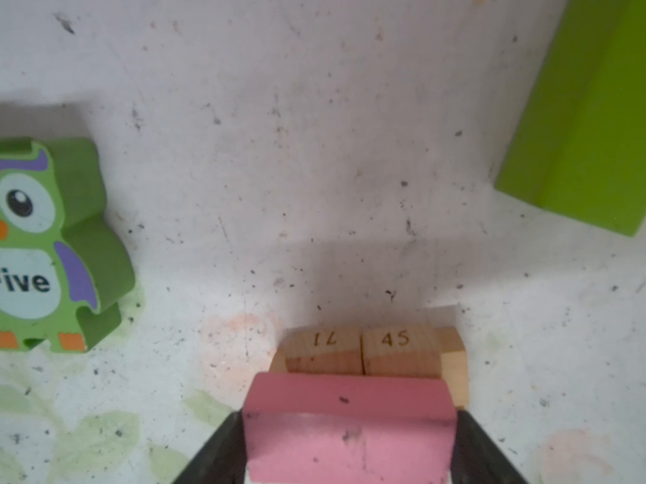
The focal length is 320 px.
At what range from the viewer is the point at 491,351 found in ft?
0.413

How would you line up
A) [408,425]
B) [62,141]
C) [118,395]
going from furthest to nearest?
1. [118,395]
2. [62,141]
3. [408,425]

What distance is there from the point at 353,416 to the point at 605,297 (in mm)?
107

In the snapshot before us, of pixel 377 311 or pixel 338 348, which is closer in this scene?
pixel 338 348

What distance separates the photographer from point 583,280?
113 mm

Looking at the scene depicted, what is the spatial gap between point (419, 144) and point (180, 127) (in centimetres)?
8.1

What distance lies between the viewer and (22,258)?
0.371 ft

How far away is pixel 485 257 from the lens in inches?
4.50

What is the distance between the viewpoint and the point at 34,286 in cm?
11.6

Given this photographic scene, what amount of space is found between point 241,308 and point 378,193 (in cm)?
7.0

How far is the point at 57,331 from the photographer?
121mm

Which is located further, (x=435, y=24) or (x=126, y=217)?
(x=126, y=217)

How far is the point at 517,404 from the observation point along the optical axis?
132mm

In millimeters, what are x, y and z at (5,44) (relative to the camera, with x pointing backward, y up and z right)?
(-111, 59, -99)

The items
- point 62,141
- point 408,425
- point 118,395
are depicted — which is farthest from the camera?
point 118,395

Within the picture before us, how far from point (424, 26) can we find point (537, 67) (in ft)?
0.122

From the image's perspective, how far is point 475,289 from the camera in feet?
0.388

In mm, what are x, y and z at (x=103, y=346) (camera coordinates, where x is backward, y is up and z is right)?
(-144, -42, -93)

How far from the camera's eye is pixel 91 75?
11.1 cm

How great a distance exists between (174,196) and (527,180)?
0.117m

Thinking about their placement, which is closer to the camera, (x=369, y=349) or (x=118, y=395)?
(x=369, y=349)

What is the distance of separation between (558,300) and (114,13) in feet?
0.584

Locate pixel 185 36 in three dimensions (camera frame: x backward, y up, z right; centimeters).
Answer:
(-10.4, 6.0, -4.2)
